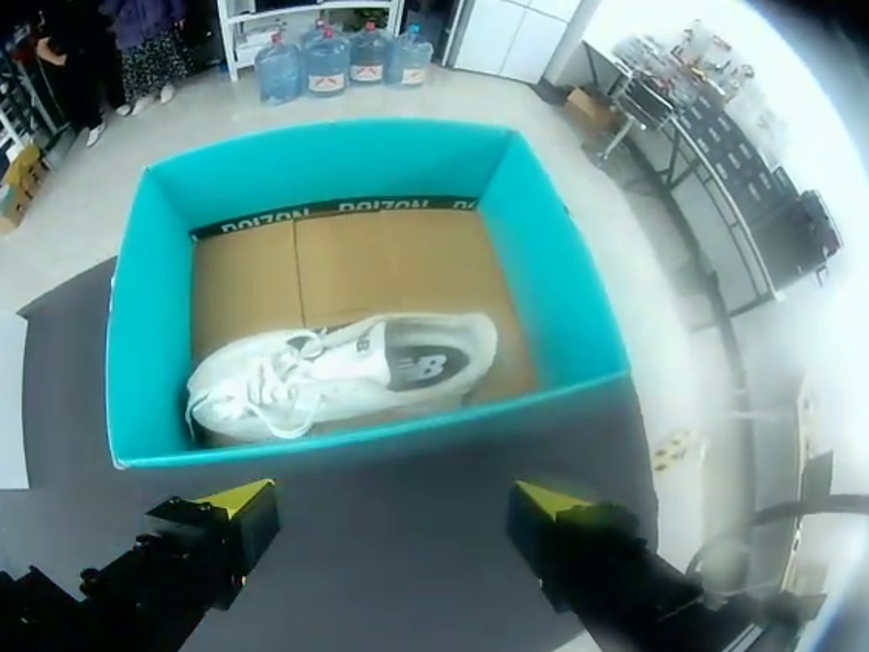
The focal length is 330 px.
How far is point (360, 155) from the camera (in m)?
0.291
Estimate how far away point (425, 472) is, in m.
0.334
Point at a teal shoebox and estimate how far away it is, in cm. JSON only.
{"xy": [145, 334], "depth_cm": 22.2}
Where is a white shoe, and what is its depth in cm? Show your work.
Location: (340, 371)
Opposite edges: (334, 331), (348, 420)
Size in pixels = √((348 - 334)² + (420 - 331)²) = 90 px
Actual size ≈ 7.1 cm
Depth = focal length · actual size / size in pixels = 330 · 7.1 / 90 = 26.0 cm
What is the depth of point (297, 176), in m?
0.301
